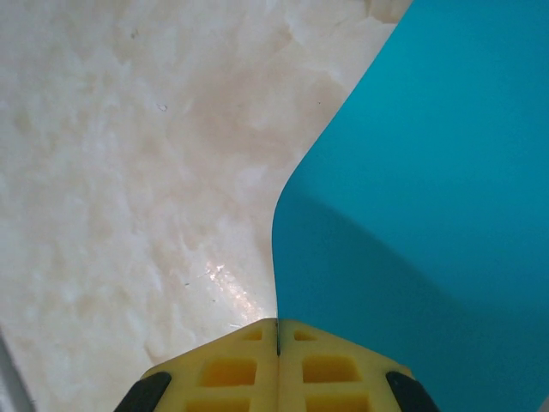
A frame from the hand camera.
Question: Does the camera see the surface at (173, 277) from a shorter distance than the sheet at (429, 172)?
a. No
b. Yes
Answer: a

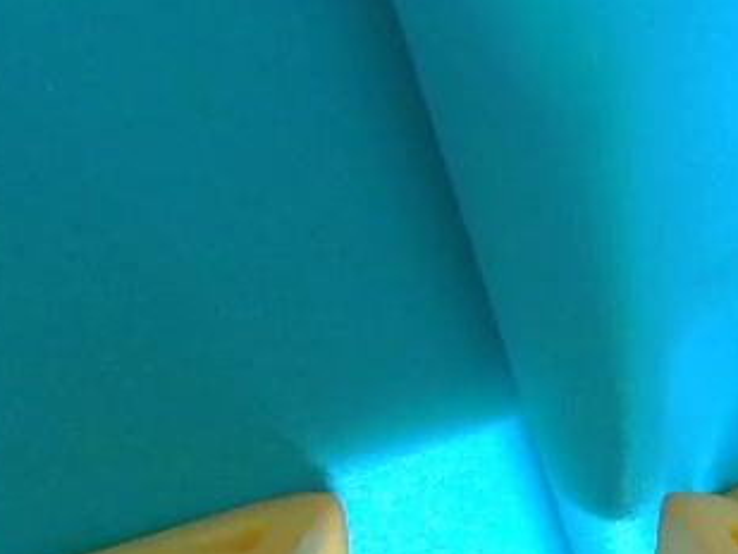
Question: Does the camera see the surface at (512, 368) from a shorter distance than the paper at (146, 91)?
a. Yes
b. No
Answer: b

